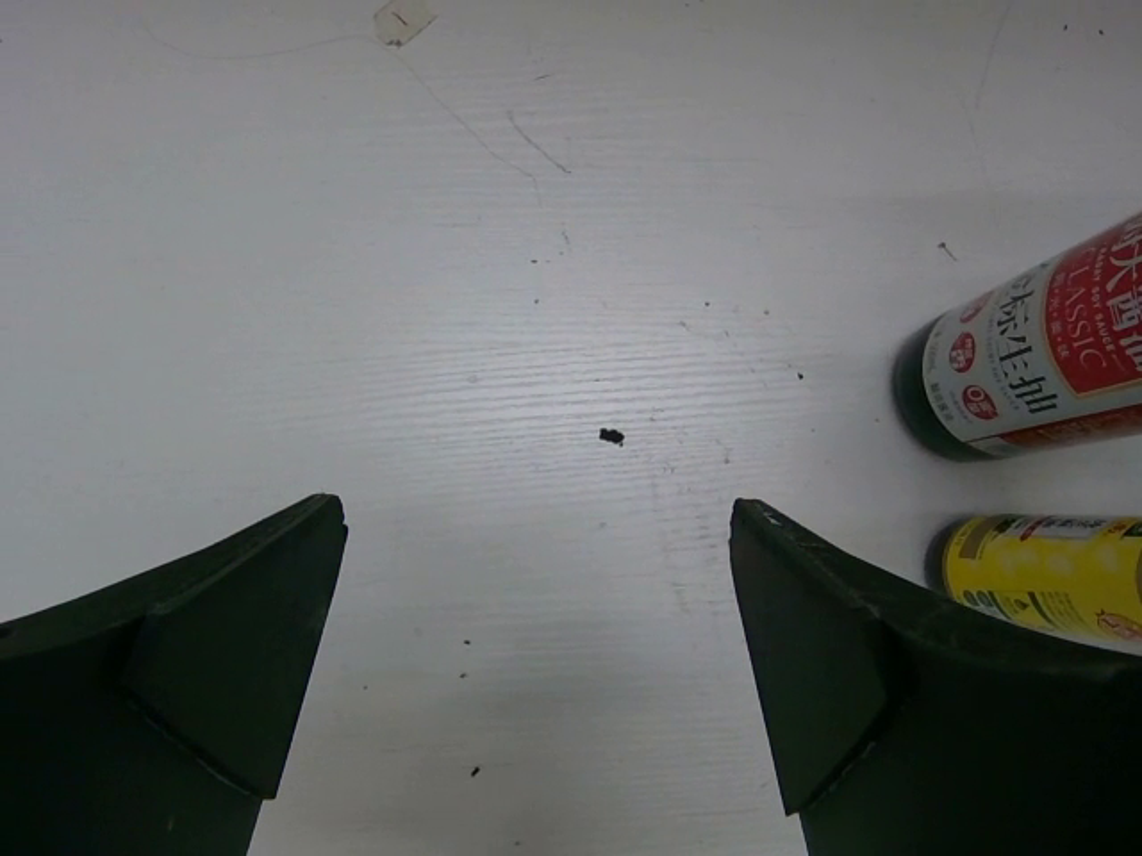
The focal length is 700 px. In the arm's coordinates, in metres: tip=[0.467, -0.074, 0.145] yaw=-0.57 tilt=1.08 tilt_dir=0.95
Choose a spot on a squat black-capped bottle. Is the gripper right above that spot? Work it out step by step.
Squat black-capped bottle: pixel (1032, 366)
Spot straight below the gripper: (516, 539)
Offset right in the image ≈ 0.159 m
Offset up in the image ≈ 0.051 m
Image right, in the arm's axes = (cos(yaw), sin(yaw)) = (cos(-0.57), sin(-0.57)) = (0.842, -0.540)
Image up, in the arm's axes = (-sin(yaw), cos(yaw)) = (0.540, 0.842)
Move = offset right · image right + offset up · image up = 0.159 · (0.842, -0.540) + 0.051 · (0.540, 0.842) = (0.161, -0.043) m
Target = tip + move = (0.467, -0.074) + (0.161, -0.043) = (0.628, -0.117) m
Distance to move = √(0.161² + (-0.043)²) = 0.167 m
Lined up (within 0.02 m)? 0.167 ≥ 0.02, so no
